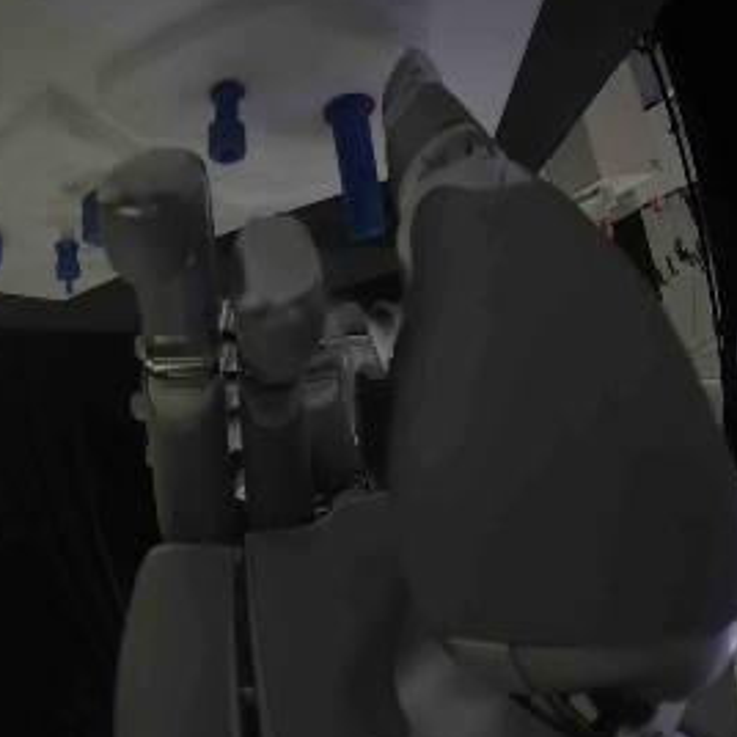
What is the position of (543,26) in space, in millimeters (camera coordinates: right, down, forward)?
(70, -112, 112)

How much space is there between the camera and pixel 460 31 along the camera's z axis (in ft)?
0.363

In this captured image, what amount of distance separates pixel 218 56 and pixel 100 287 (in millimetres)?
272

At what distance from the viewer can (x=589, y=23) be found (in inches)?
4.41

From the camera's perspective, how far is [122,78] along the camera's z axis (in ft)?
0.295

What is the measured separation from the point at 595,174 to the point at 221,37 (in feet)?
5.266

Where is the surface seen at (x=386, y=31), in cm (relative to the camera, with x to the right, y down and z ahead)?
(0.3, -8.6, 9.8)

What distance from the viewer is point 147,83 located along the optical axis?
9.4 cm

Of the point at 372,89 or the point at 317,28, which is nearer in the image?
the point at 317,28

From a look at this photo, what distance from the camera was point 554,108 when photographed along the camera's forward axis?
0.189m

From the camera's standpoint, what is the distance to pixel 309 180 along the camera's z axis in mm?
205

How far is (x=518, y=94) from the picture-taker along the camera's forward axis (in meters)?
0.165

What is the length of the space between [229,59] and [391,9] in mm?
53

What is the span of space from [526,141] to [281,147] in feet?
0.592

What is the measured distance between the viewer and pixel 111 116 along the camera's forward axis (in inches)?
4.09

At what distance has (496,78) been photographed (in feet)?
0.477

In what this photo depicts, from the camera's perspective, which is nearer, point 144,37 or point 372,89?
point 144,37

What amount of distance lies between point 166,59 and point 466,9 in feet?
0.334

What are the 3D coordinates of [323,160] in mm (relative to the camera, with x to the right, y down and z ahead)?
(-26, -86, 182)

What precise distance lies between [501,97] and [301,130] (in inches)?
4.20
